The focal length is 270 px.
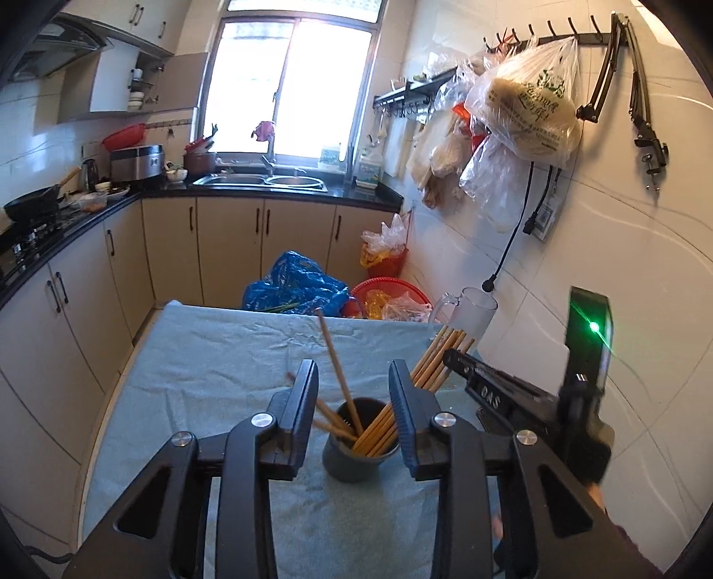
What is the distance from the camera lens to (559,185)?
0.475 metres

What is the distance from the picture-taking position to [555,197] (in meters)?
0.490

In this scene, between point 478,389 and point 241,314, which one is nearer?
point 478,389

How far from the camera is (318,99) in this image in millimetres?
1537

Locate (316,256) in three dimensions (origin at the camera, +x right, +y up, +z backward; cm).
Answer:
(-21.0, 22.4, -149.5)

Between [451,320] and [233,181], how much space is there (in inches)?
56.18

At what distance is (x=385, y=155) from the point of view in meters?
1.587

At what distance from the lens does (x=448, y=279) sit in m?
0.971

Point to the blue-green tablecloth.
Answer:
[214, 356]

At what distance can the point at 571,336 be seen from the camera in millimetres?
131

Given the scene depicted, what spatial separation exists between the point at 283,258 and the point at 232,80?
60.77 inches

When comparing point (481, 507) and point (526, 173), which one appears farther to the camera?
point (526, 173)

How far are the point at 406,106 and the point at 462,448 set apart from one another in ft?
5.366

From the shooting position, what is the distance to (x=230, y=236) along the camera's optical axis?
1.332 meters

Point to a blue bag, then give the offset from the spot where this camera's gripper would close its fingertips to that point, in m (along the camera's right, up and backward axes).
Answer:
[294,290], offset (-0.200, 0.057, -0.772)

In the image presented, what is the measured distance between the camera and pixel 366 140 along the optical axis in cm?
160.8

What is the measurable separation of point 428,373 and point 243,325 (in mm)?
387

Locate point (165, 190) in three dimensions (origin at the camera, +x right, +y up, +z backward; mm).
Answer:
(-997, 563, -1116)

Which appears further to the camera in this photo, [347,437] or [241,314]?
[241,314]

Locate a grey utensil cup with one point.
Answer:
(359, 454)
